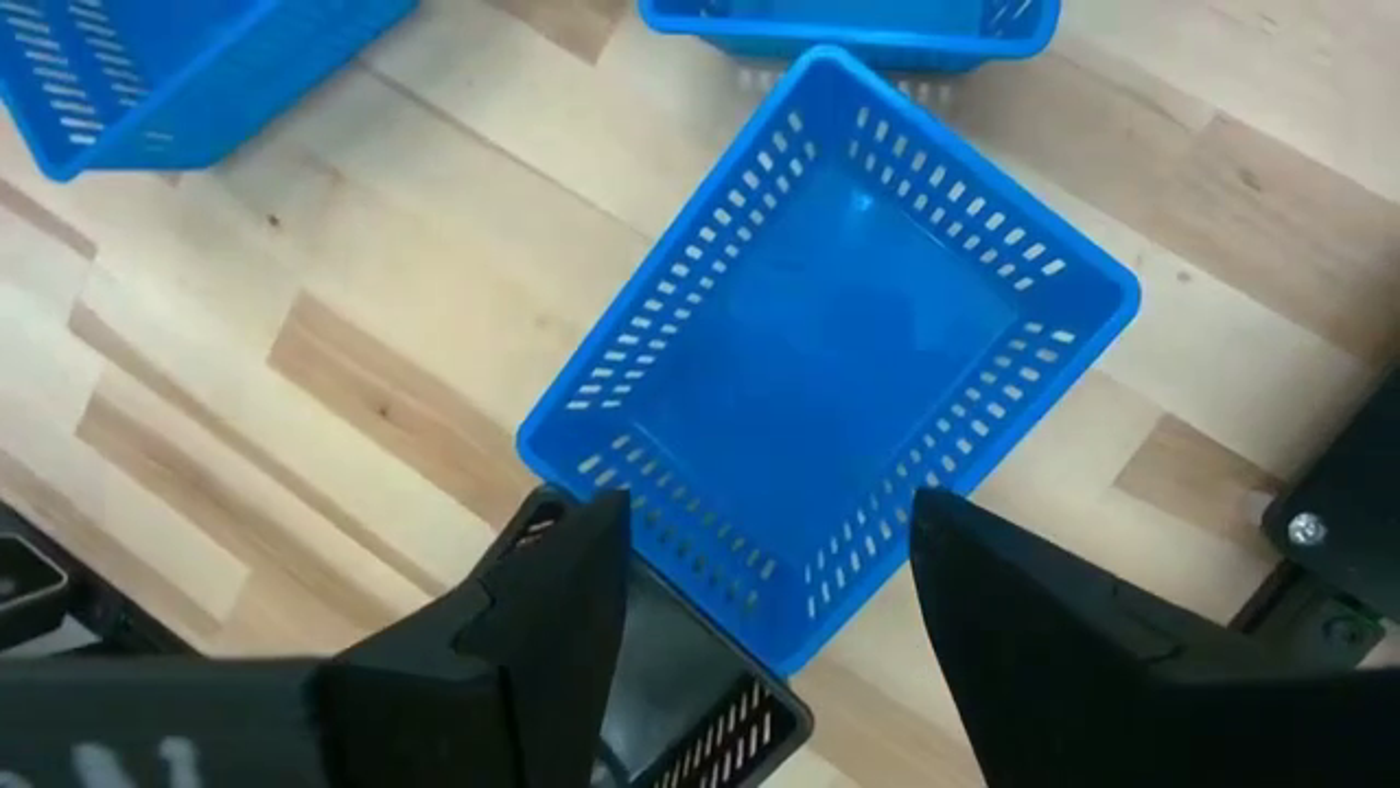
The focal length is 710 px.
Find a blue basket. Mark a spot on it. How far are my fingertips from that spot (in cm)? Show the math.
Where the fingertips would meet: at (776, 517), depth ≈ 10.9 cm
Blue basket: at (834, 373), depth ≈ 25.9 cm
Ahead = object depth - fingertip depth = 25.9 - 10.9 = 15.0 cm
Right of the fingertips ≈ 3.6 cm
Down from the fingertips ≈ -2.7 cm
Distance = sqrt(ahead^2 + right^2 + down^2) = sqrt(15.0^2 + 3.6^2 + (-2.7)^2) = 15.7 cm
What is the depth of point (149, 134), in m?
0.25
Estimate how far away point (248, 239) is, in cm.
30.6
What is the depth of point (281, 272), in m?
0.30
